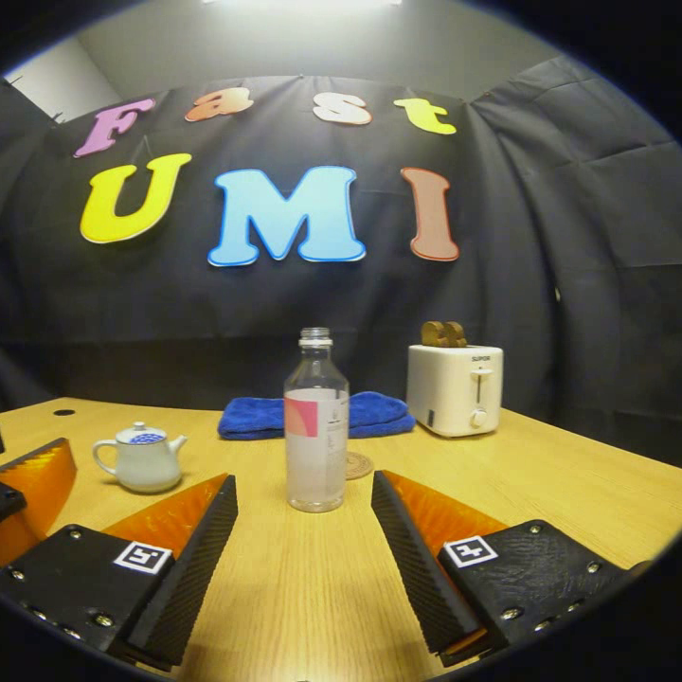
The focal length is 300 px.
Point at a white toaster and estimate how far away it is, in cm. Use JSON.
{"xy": [455, 375], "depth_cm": 43.2}
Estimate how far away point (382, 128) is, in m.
0.676
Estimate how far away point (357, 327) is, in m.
0.681
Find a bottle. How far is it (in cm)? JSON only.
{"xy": [316, 385], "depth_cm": 25.3}
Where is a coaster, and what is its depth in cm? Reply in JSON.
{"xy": [358, 462], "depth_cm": 37.6}
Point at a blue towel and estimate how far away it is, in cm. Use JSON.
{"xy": [253, 418], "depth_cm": 51.6}
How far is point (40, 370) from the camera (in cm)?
65.7
